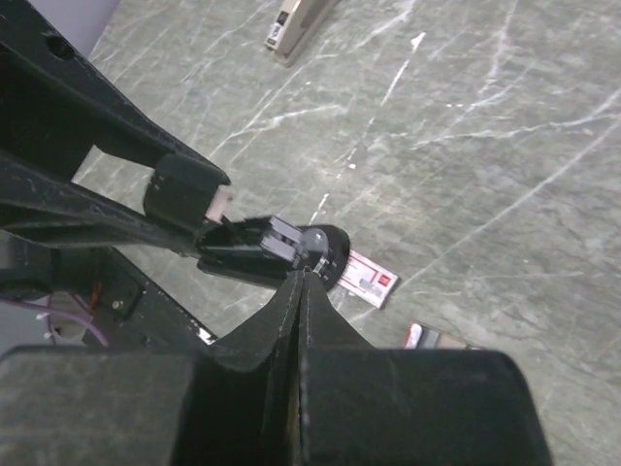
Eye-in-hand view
From the camera's point of view, which is nearer: the point at (591,357) or the point at (144,41)? Use a full sentence.

Between the point at (591,357) and the point at (144,41), the one that comes first in depth is the point at (591,357).

Work out how far the point at (599,51) is from the camera's viewpoint. Report lengths in centimetres. Tell me briefly.

The point at (599,51) is at a depth of 36.6 cm.

What's the camera's distance to the point at (78,292), in centimetres? Use a full sentence.

The camera sees the point at (78,292) at a depth of 51.0 cm.

The point at (90,213) — depth, in centimetres? Use a full sentence.

The point at (90,213) has a depth from the camera of 14.5 cm.

how far away is the point at (144,41) from the point at (90,213)
Report lengths in centimetres. Reply in plain English.

Straight-line distance, the point at (90,213) to the point at (144,41): 56.4 cm.

Which is the more faraway one, the point at (45,351) or the point at (37,54)? Use a full sentence.

Of the point at (45,351) and the point at (37,54), the more distant from the viewpoint is the point at (37,54).

